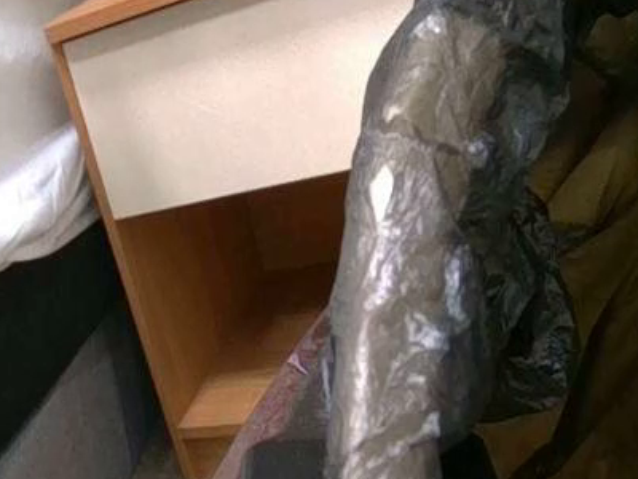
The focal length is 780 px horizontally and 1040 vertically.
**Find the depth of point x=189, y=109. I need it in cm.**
75.8 centimetres.

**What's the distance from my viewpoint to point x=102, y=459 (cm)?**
90.8 centimetres.

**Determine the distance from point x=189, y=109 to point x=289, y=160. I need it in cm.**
10.3 centimetres.

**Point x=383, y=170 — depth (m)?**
0.127 metres.

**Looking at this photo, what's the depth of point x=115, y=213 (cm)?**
82.2 centimetres.

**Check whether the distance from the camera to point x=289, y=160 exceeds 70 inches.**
No.

